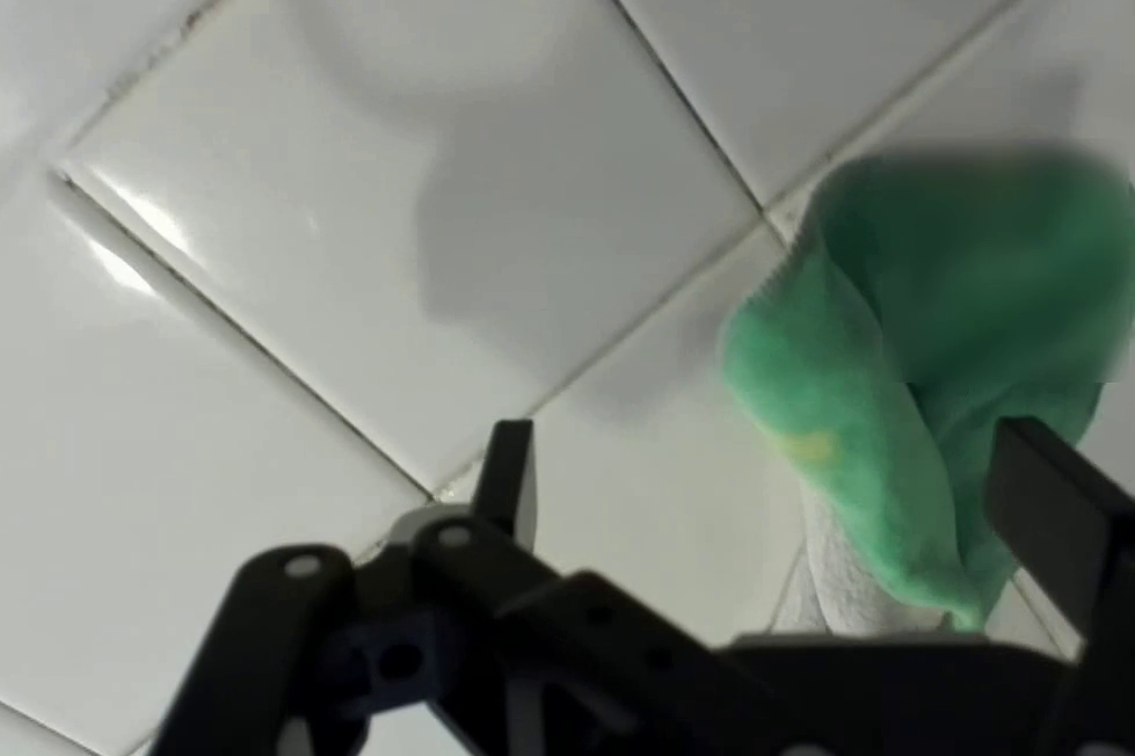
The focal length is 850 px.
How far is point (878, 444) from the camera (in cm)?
20.8
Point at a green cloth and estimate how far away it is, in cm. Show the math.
Location: (945, 351)
Edge pixels: (809, 564), (1025, 145)
Size in the image = √((1025 - 809)² + (564 - 145)²) = 471 px
True size ≈ 13.4 cm
Depth = focal length · true size / size in the image = 850 · 13.4 / 471 = 24.2 cm
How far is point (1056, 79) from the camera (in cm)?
22.1
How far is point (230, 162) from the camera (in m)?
0.18
